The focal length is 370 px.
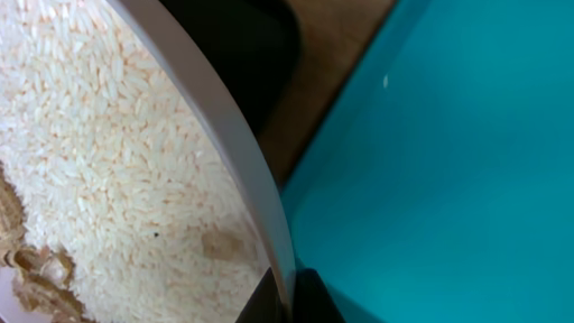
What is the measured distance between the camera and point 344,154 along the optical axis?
222mm

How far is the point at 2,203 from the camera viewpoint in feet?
0.469

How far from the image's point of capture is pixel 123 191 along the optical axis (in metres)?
0.119

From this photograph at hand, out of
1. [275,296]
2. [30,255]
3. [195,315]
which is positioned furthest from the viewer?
[30,255]

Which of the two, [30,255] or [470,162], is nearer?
[30,255]

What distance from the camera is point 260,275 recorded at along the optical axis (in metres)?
0.103

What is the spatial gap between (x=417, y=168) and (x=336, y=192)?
5.0cm

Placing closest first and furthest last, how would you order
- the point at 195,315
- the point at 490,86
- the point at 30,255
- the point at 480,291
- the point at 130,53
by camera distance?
the point at 130,53
the point at 195,315
the point at 30,255
the point at 490,86
the point at 480,291

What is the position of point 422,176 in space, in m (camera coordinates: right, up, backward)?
(0.080, -0.009, -0.213)

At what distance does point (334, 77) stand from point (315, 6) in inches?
1.70

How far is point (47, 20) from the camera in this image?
10.4 centimetres

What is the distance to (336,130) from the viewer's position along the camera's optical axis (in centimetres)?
21.6

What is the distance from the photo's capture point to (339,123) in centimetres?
21.4

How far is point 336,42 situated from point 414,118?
6.3 centimetres

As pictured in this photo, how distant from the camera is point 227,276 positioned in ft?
0.359

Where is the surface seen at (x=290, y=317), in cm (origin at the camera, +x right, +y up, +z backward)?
(0.1, -3.3, -7.8)

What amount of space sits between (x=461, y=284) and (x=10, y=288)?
9.16 inches

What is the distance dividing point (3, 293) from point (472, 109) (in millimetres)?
240

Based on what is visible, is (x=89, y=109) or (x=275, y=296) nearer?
(x=275, y=296)

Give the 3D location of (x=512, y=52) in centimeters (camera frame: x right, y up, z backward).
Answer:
(11.9, 5.7, -18.7)

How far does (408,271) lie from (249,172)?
7.23 inches

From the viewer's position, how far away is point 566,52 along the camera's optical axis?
18.1 centimetres

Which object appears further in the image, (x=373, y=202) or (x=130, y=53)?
(x=373, y=202)
